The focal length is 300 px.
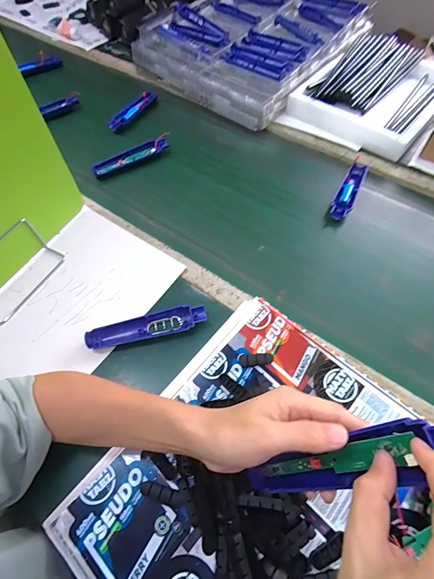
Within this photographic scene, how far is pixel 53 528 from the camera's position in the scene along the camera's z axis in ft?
1.068

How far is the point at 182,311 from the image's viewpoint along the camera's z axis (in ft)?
1.503

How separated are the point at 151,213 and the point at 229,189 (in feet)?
0.545

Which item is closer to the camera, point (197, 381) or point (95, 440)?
point (95, 440)

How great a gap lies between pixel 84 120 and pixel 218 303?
0.663 meters

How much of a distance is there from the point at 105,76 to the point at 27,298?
687 millimetres

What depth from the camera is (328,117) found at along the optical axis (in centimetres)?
70.5

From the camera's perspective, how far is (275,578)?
11.46 inches

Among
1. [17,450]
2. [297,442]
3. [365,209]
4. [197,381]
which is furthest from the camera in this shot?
[365,209]

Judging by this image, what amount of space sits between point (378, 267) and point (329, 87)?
47.0 cm

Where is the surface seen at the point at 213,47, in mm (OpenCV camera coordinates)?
(-9, -610, 766)

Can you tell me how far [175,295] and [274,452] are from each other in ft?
0.989

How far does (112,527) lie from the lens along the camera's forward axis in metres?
0.329

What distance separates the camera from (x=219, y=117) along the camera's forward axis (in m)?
0.745

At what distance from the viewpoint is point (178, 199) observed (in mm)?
604

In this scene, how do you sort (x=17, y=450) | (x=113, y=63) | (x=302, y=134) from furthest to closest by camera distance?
(x=113, y=63) > (x=302, y=134) > (x=17, y=450)

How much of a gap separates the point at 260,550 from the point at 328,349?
0.808 feet

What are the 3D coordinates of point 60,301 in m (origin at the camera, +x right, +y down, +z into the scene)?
(-0.250, 0.020, 0.483)

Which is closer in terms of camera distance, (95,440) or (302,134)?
(95,440)

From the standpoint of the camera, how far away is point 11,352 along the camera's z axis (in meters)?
0.441

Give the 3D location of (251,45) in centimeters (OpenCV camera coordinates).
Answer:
(9.0, -62.9, 78.2)

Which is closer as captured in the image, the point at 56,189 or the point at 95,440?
the point at 95,440

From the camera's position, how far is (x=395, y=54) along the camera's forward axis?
776 millimetres
